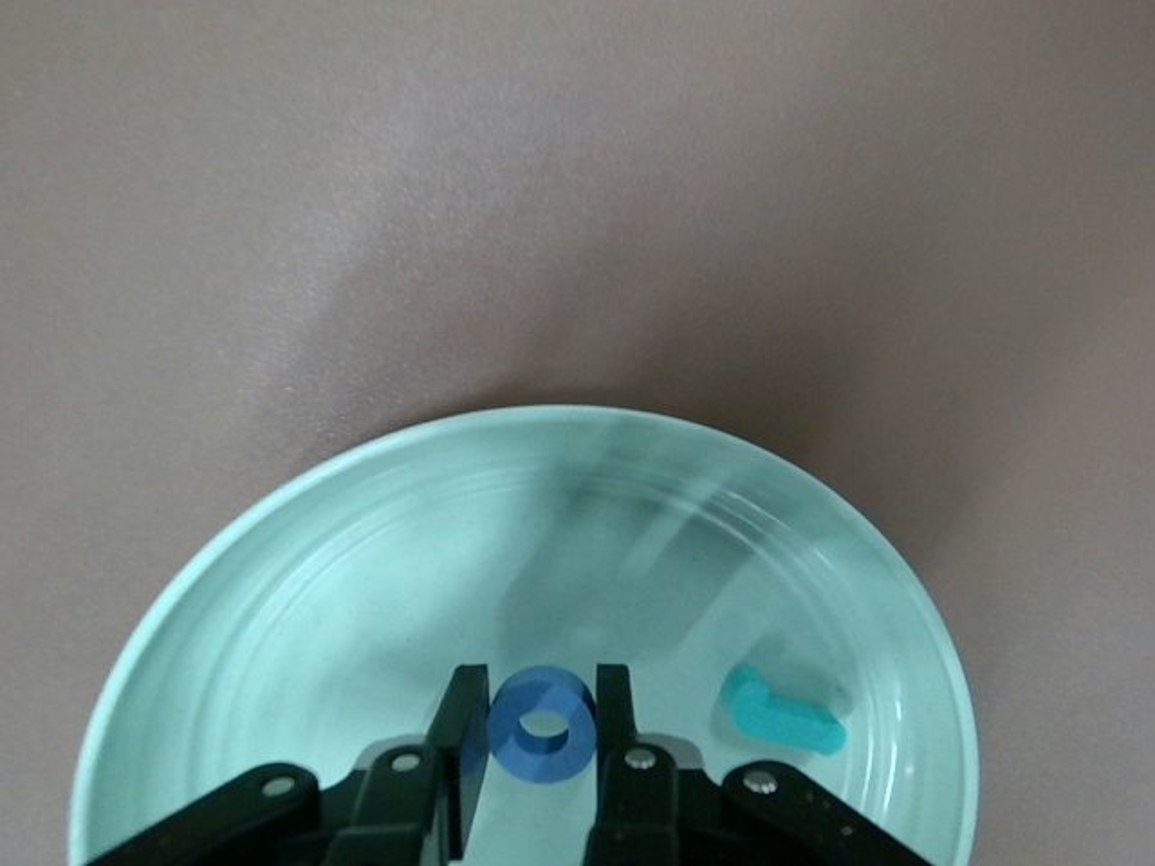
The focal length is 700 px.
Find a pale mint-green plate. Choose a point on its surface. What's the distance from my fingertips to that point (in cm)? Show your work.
Where the fingertips would meet: at (539, 705), depth ≈ 16.4 cm
Pale mint-green plate: at (574, 536), depth ≈ 16.3 cm
Ahead = object depth - fingertip depth = 16.3 - 16.4 = -0.1 cm
Right of the fingertips ≈ 0.8 cm
Down from the fingertips ≈ -4.0 cm
Total distance = √(ahead² + right² + down²) = √((-0.1)² + 0.8² + (-4.0)²) = 4.1 cm
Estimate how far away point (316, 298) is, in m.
0.152
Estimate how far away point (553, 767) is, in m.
0.147
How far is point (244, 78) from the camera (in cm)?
14.3
